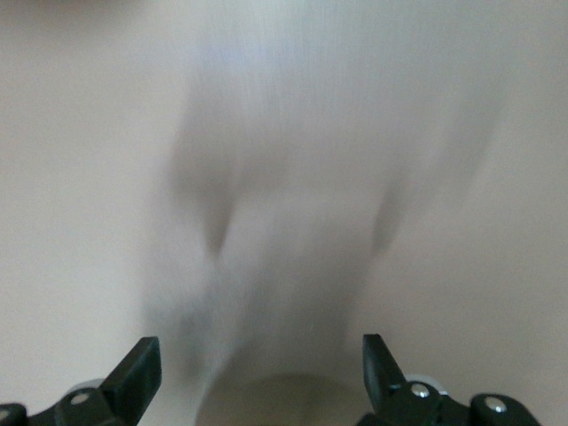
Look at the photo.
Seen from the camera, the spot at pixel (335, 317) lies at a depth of 19.8 cm.
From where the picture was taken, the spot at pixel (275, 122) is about 16.7 cm away.
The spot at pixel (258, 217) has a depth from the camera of 18.1 cm.
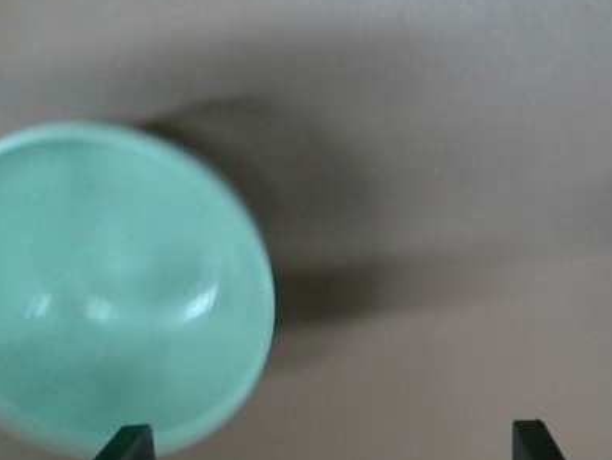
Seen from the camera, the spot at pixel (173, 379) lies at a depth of 28.6 cm.
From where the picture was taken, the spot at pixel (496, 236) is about 27.3 cm away.
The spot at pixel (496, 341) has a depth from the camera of 29.0 cm.
